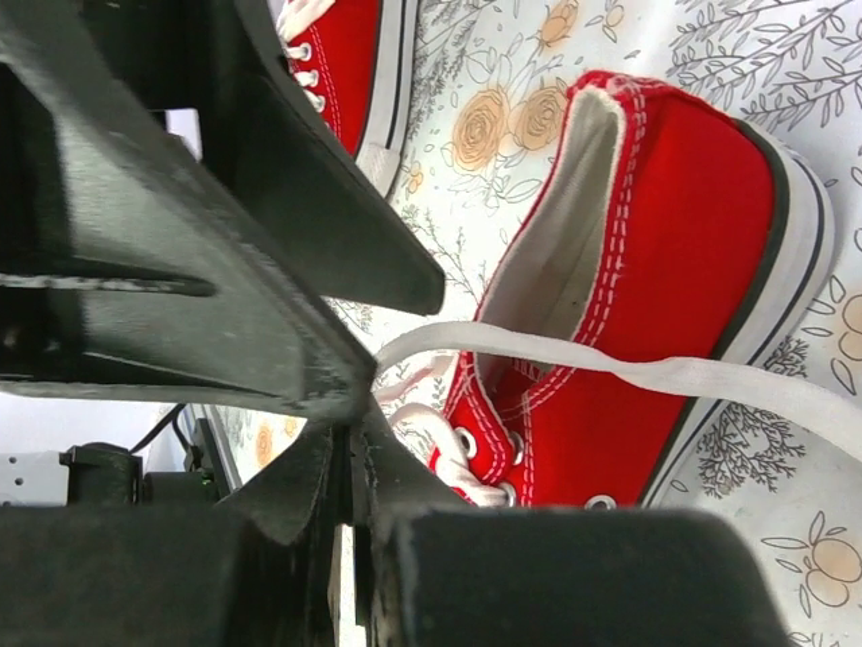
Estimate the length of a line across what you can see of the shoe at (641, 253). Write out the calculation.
Actual size ≈ 10.4 cm
Edge pixels: (634, 78), (651, 490)
Size in the image = √((651 − 634)² + (490 − 78)²) = 412 px
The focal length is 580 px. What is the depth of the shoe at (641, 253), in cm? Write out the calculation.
Depth = focal length × actual size / size in the image = 580 × 10.4 / 412 = 14.6 cm
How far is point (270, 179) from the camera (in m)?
0.163
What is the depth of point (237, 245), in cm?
10.4
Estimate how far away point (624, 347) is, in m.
0.140
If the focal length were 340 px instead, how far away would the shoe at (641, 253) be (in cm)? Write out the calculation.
Depth = focal length × actual size / size in the image = 340 × 10.4 / 412 = 8.6 cm
